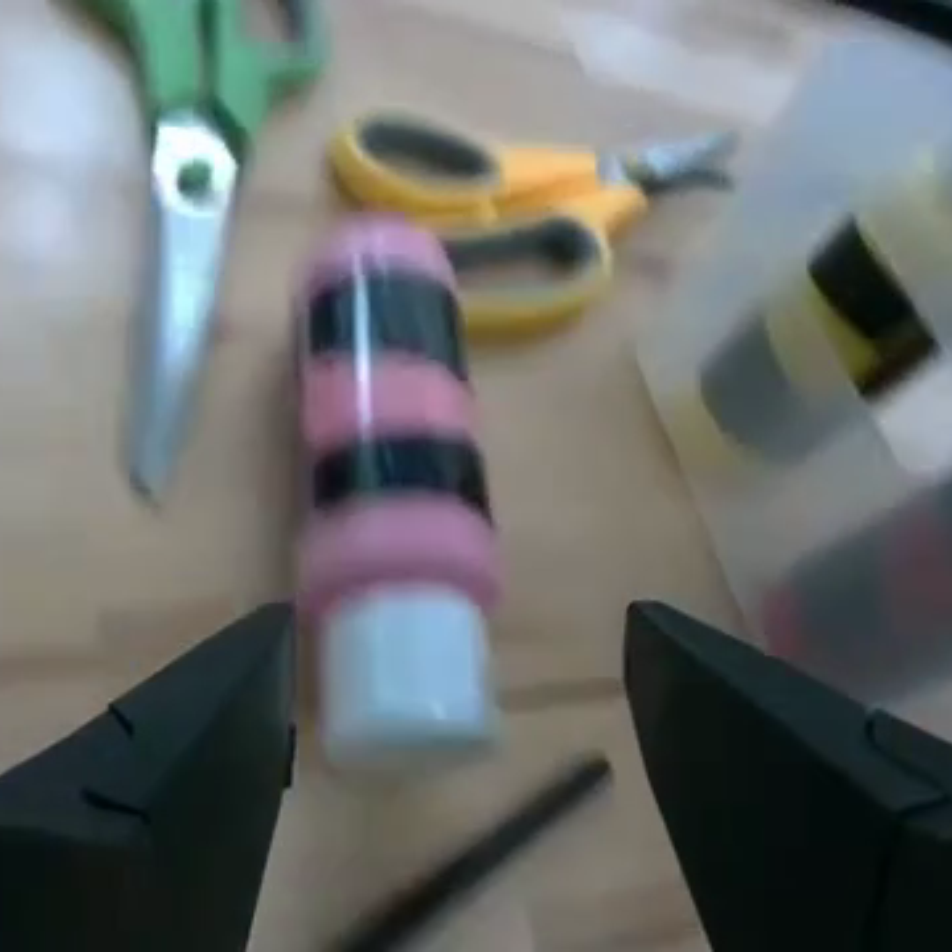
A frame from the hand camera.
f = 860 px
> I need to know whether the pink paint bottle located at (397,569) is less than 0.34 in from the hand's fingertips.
No
